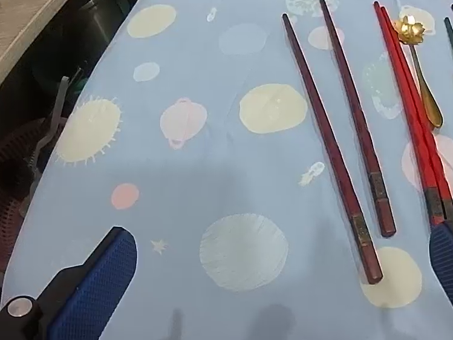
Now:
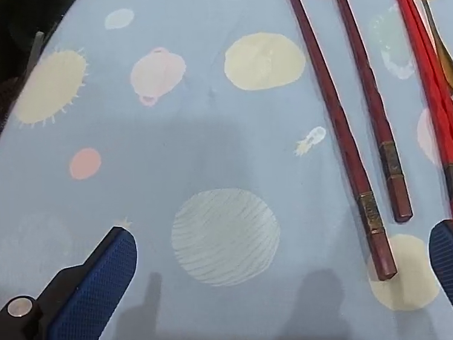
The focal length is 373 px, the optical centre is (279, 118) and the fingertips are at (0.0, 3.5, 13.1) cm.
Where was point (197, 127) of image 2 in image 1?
[218, 166]
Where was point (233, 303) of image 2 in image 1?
[249, 304]
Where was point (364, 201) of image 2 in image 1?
[355, 221]
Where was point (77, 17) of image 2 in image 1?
[106, 68]
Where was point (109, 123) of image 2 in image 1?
[143, 163]
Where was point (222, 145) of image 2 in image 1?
[238, 180]
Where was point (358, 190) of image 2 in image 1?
[350, 211]
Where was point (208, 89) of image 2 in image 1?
[227, 133]
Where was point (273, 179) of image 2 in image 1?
[282, 206]
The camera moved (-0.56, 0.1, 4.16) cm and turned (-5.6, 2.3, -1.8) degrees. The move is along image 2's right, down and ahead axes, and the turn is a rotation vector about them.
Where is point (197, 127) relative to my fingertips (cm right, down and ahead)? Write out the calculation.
In image 1: (218, 166)
Lens distortion: small
With the camera's turn undone = (218, 166) rotated by (5.6, -2.3, 1.8) degrees = (202, 127)
Disparity in x = 202 − 197 = 5 px, too small to triangulate
Depth by eye ≈ 19.1 cm
Right of the camera = (x − centre x) × depth ÷ focal length = (197 − 279) × 19.1 ÷ 373 = -4.2 cm
Down from the camera = (y − centre y) × depth ÷ focal length = (127 − 118) × 19.1 ÷ 373 = 0.5 cm
Offset = (right, down, depth) − fingertips = (-4.2, 0.5, 19.1) − (0.0, 3.5, 13.1) = (-4.2, -3.0, 6.0) cm
Between the fingers? no
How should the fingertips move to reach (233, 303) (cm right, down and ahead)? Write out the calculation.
In image 1: (249, 304)
Lens distortion: too large to triangulate
Depth by eye ≈ 14.0 cm
Right of the camera ≈ -1.9 cm
Down from the camera ≈ 7.7 cm
Offset = (right, down, depth) − fingertips = (-1.9, 7.7, 14.0) − (0.0, 3.5, 13.1) = (-1.9, 4.2, 0.9) cm
Between the fingers? no
